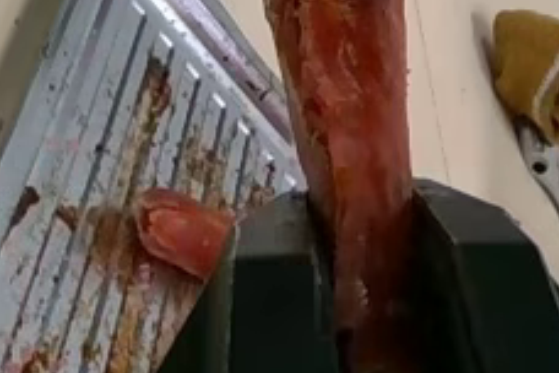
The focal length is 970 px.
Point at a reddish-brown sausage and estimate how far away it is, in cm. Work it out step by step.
Pixel: (354, 1)
Edge pixels: (291, 100), (406, 97)
Apparent span = sqrt((406 - 291)^2 + (100 - 97)^2) = 115 px
True span ≈ 1.1 cm
Distance from the camera = focal length * true span / apparent span = 970 * 1.1 / 115 = 9.3 cm
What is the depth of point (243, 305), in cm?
7.1
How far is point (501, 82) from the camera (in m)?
0.56
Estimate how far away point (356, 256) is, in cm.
8.5
